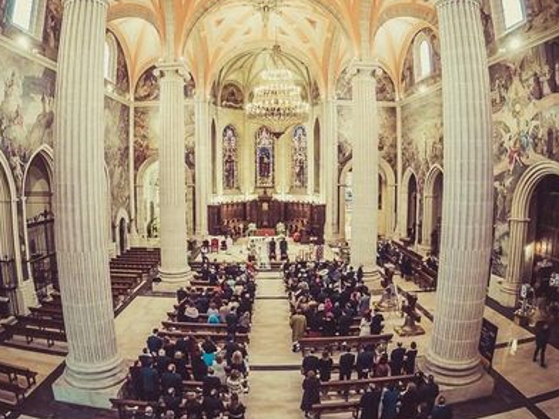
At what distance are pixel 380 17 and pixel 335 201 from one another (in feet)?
34.2

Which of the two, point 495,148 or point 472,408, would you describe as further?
point 495,148

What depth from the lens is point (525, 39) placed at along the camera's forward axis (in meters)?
12.7

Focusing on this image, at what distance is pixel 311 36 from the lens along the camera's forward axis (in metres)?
22.6

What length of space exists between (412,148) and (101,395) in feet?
64.0

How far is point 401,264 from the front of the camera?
1772 cm

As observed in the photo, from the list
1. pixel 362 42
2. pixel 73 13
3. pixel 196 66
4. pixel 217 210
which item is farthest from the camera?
pixel 217 210

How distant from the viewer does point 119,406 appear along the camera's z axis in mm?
7241

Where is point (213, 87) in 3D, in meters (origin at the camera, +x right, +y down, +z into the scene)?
(-4.69, -8.53, 27.46)

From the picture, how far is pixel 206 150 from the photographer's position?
77.4 feet

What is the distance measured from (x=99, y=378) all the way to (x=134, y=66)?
18.2m

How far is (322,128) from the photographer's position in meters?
24.3

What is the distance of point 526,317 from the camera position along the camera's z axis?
12.7 metres

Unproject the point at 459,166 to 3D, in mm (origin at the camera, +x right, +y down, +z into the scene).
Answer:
(3410, -850, 7923)

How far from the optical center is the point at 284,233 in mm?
27216

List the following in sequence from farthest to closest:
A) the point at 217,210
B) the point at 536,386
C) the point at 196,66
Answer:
the point at 217,210, the point at 196,66, the point at 536,386

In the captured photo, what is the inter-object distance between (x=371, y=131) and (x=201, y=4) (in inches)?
305

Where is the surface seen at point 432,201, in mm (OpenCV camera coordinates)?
(7747, -452, 21191)

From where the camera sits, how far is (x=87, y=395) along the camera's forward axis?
7799mm

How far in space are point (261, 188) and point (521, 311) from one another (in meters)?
20.4

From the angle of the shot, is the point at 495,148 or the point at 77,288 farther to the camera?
the point at 495,148

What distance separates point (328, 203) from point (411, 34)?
9.83m
